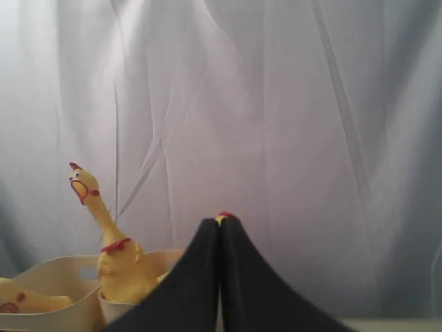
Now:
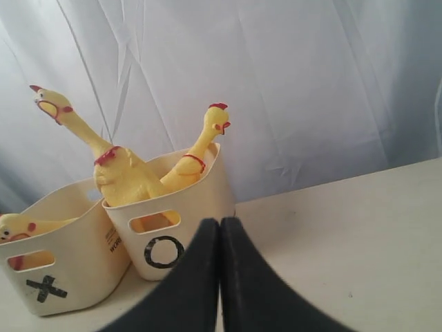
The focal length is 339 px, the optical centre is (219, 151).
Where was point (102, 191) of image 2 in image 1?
[102, 280]
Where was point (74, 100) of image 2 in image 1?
[96, 175]
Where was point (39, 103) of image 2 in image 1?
[72, 181]
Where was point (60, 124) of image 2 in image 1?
[83, 204]
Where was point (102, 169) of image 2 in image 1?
[108, 257]
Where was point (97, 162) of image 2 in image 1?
[105, 250]
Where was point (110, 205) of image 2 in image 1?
[105, 298]
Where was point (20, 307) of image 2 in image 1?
out of view
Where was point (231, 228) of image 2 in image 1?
on the gripper
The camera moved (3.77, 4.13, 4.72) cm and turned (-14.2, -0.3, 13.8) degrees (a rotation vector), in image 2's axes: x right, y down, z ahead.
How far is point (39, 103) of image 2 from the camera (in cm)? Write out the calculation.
In image 1: (72, 181)
Lens distortion: small
With the camera's turn undone = (72, 181) rotated by (14.2, 0.3, -13.8) degrees = (76, 131)
Shift in x = 76 - 39 = 37 px
Pixels from centre = 76 - 219 = -143 px
Depth = (focal length * move right - pixels from centre * move ahead) / shift = (339 * 3.77 - (-143) * 4.72) / 37 = (1278.03 - (-674.96)) / 37 = 1952.99 / 37 = 52.8 cm
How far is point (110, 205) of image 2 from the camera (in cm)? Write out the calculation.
In image 1: (105, 298)
Lens distortion: small
With the camera's turn undone = (105, 298) rotated by (14.2, 0.3, -13.8) degrees = (141, 227)
Shift in x = 141 - 110 = 31 px
Pixels from centre = 141 - 219 = -78 px
Depth = (focal length * move right - pixels from centre * move ahead) / shift = (339 * 3.77 - (-78) * 4.72) / 31 = (1278.03 - (-368.16)) / 31 = 1646.19 / 31 = 53.1 cm
